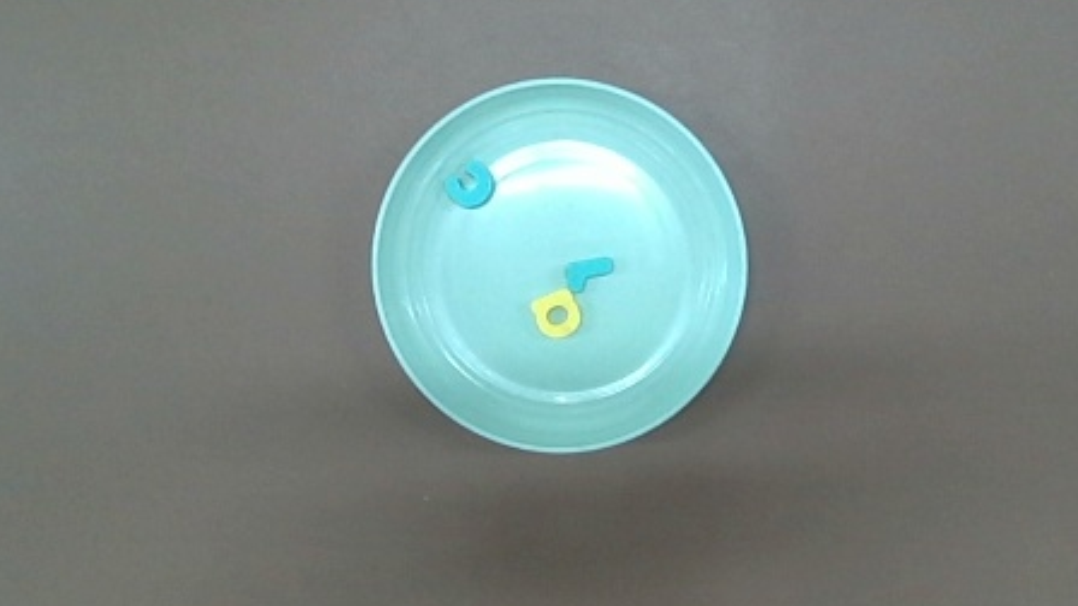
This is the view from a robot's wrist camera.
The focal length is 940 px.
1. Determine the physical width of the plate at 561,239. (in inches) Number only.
7.8
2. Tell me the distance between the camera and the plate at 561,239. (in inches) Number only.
20.1
